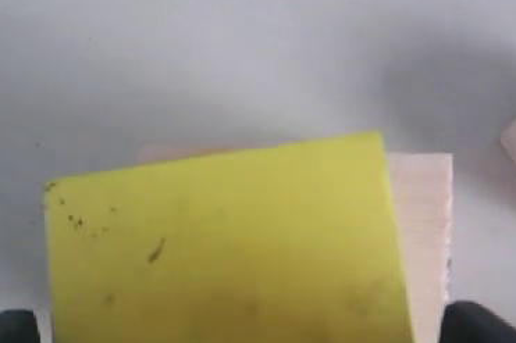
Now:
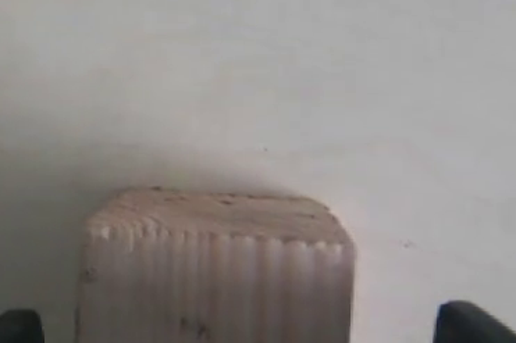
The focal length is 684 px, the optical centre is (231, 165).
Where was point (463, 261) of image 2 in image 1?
out of view
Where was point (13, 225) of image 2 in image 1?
out of view
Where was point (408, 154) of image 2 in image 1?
out of view
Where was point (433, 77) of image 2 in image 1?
out of view
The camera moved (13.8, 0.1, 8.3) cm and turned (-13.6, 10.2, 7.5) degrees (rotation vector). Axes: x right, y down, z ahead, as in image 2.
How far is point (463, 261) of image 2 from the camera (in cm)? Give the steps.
Same point in image 1: out of view, so can't triangulate
Estimated depth ≈ 17.0 cm
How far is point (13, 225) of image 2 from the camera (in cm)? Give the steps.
Same point in image 1: out of view, so can't triangulate
Estimated depth ≈ 17.2 cm
